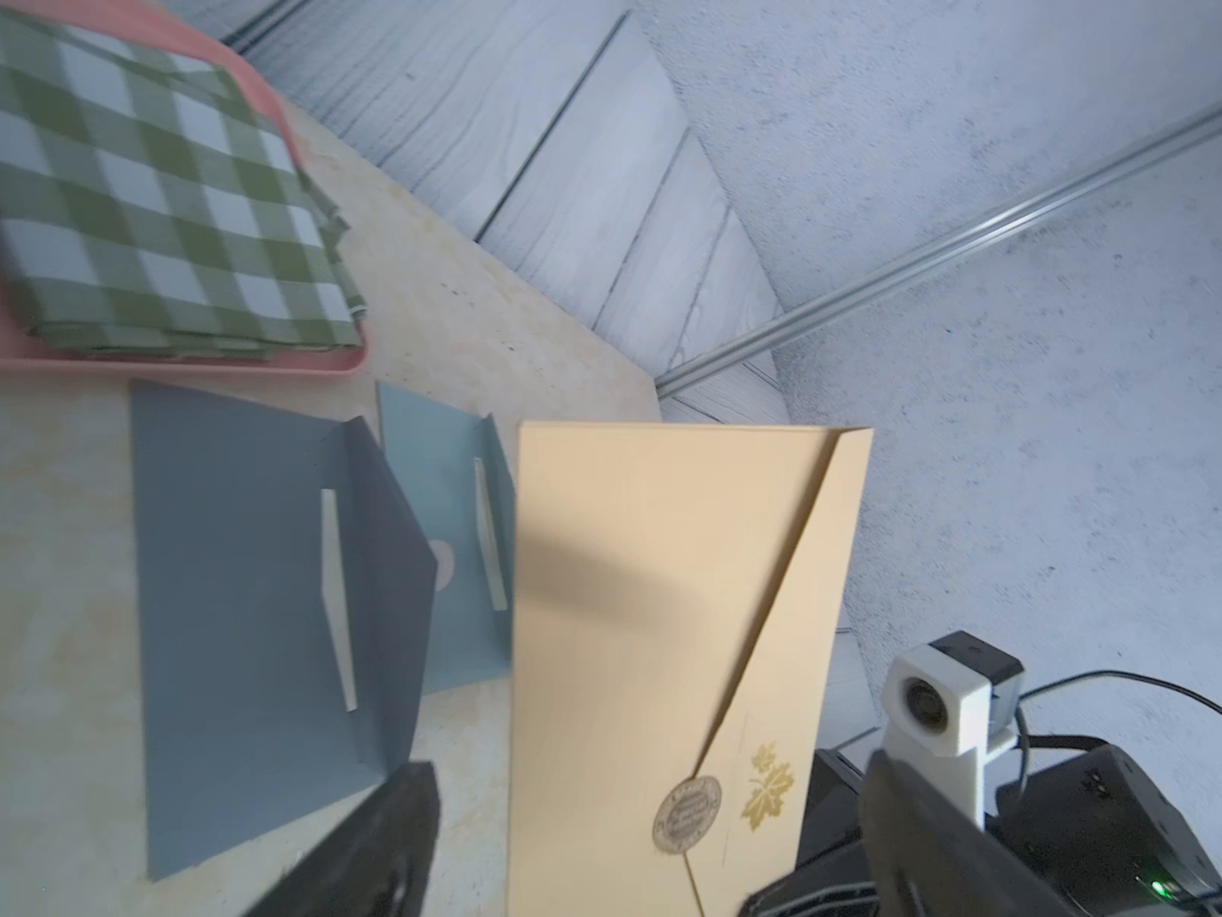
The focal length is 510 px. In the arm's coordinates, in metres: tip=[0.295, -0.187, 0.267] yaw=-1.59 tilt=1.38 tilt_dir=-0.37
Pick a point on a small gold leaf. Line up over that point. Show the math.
Small gold leaf: at (766, 785)
Going straight down, the gripper lands at: (60, 869)
Gap right in the picture ≈ 0.091 m
Gap up in the picture ≈ 0.016 m
Picture right, in the arm's axes = (cos(yaw), sin(yaw)) = (cos(-1.59), sin(-1.59)) = (-0.019, -1.000)
Picture up, in the arm's axes = (-sin(yaw), cos(yaw)) = (1.000, -0.019)
Move = gap right × picture right + gap up × picture up = 0.091 × (-0.019, -1.000) + 0.016 × (1.000, -0.019) = (0.014, -0.091) m
Goal = tip + move = (0.295, -0.187) + (0.014, -0.091) = (0.309, -0.278) m
Length of the move = √(0.014² + (-0.091)²) = 0.092 m
Lined up before moving (within 0.02 m)? 0.092 ≥ 0.02, so no
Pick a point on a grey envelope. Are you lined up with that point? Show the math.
Grey envelope: at (240, 605)
Going straight down, the gripper lands at: (60, 869)
Gap right in the picture ≈ 0.012 m
Gap up in the picture ≈ 0.107 m
Picture right, in the arm's axes = (cos(yaw), sin(yaw)) = (cos(-1.59), sin(-1.59)) = (-0.019, -1.000)
Picture up, in the arm's axes = (-sin(yaw), cos(yaw)) = (1.000, -0.019)
Move = gap right × picture right + gap up × picture up = 0.012 × (-0.019, -1.000) + 0.107 × (1.000, -0.019) = (0.107, -0.014) m
Goal = tip + move = (0.295, -0.187) + (0.107, -0.014) = (0.402, -0.201) m
Length of the move = √(0.107² + (-0.014)²) = 0.108 m
Lined up (within 0.02 m)? 0.108 ≥ 0.02, so no
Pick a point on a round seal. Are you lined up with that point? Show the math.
Round seal: at (686, 814)
Going straight down, the gripper lands at: (60, 869)
Gap right in the picture ≈ 0.070 m
Gap up in the picture ≈ 0.006 m
Picture right, in the arm's axes = (cos(yaw), sin(yaw)) = (cos(-1.59), sin(-1.59)) = (-0.019, -1.000)
Picture up, in the arm's axes = (-sin(yaw), cos(yaw)) = (1.000, -0.019)
Move = gap right × picture right + gap up × picture up = 0.070 × (-0.019, -1.000) + 0.006 × (1.000, -0.019) = (0.005, -0.070) m
Goal = tip + move = (0.295, -0.187) + (0.005, -0.070) = (0.300, -0.257) m
Length of the move = √(0.005² + (-0.070)²) = 0.070 m
Lined up (within 0.02 m)? 0.070 ≥ 0.02, so no
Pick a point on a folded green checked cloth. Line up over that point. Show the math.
Folded green checked cloth: at (127, 190)
Going straight down, the gripper lands at: (60, 869)
Gap right in the picture ≈ -0.131 m (as if seen from straight overhead; perspective puts the point's pixel right of the landing spot)
Gap up in the picture ≈ 0.257 m
Picture right, in the arm's axes = (cos(yaw), sin(yaw)) = (cos(-1.59), sin(-1.59)) = (-0.019, -1.000)
Picture up, in the arm's axes = (-sin(yaw), cos(yaw)) = (1.000, -0.019)
Move = gap right × picture right + gap up × picture up = -0.131 × (-0.019, -1.000) + 0.257 × (1.000, -0.019) = (0.259, 0.126) m
Goal = tip + move = (0.295, -0.187) + (0.259, 0.126) = (0.554, -0.061) m
Length of the move = √(0.259² + 0.126²) = 0.288 m
Lined up before moving (within 0.02 m)? 0.288 ≥ 0.02, so no
